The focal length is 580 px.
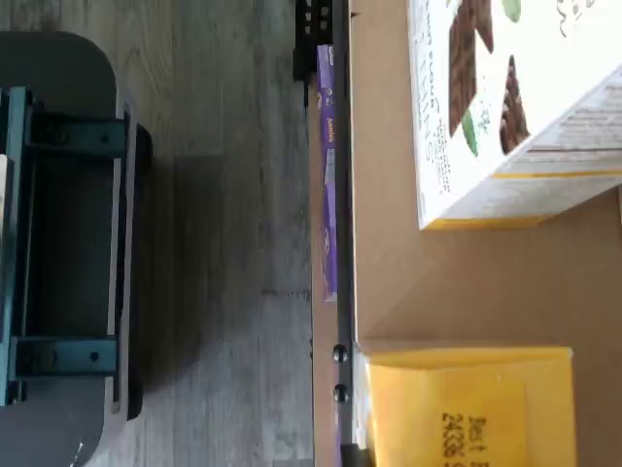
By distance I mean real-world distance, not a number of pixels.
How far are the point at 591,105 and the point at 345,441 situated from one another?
0.221m

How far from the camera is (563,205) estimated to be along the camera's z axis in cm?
22.6

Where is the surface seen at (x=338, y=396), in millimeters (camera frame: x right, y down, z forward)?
(10, 79, 307)

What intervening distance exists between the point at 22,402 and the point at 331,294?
36.6 centimetres

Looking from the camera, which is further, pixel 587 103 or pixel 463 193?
pixel 463 193

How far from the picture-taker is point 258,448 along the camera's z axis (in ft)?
3.108

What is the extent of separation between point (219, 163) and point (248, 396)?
0.397 meters

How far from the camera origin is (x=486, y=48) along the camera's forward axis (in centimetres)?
16.3

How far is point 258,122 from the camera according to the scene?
1035mm

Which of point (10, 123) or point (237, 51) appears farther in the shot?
point (237, 51)

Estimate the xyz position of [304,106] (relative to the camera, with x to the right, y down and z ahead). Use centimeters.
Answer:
(-2.6, -24.3, 103.7)

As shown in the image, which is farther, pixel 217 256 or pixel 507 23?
pixel 217 256

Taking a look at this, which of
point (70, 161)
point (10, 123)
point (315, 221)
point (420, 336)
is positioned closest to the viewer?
point (420, 336)

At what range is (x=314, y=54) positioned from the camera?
0.929m

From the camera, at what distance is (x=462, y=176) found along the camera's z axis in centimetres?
19.5

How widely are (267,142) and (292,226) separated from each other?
15.5 cm

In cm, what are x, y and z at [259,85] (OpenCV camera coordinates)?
(-10.8, -28.3, 104.6)

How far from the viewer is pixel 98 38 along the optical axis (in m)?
1.048

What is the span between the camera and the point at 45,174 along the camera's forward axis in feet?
2.162

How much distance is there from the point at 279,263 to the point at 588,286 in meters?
0.755

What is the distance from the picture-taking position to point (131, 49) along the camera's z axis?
1047 millimetres

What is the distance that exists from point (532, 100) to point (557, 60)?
0.58 inches

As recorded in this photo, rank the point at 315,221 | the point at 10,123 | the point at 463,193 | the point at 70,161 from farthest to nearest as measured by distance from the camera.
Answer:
the point at 315,221
the point at 70,161
the point at 10,123
the point at 463,193
